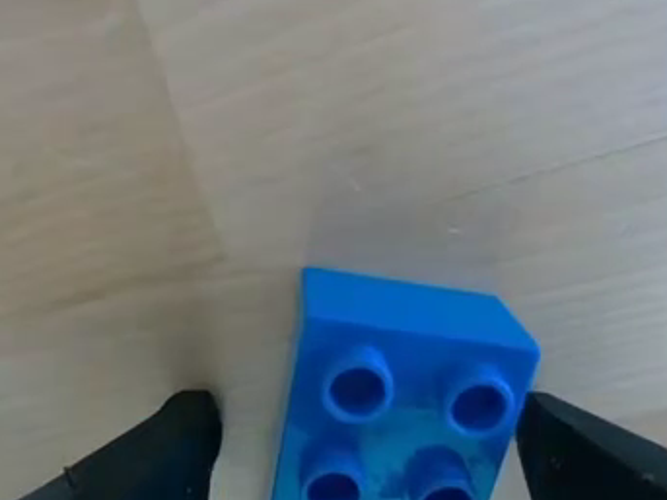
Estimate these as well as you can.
<question>Which direction and how far sideways to align the fingertips with the long blue block @ <393, 483>? Give it in cm.</question>
<answer>0.4 centimeters right</answer>
